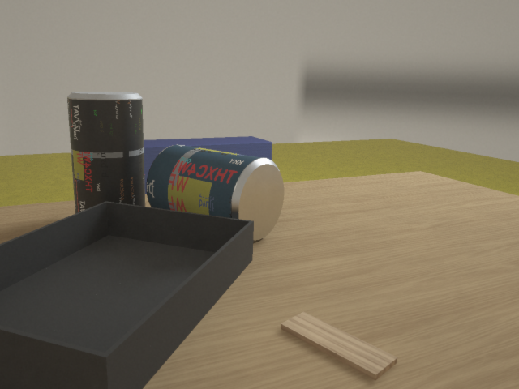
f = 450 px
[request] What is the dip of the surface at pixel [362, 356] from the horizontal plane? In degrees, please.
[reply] 0
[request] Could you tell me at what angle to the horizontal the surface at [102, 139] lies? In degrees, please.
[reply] 90
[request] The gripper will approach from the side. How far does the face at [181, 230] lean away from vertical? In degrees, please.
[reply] 0
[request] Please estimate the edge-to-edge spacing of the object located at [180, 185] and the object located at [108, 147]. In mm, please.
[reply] 7
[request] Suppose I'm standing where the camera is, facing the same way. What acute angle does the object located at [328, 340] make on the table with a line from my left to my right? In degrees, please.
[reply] 44
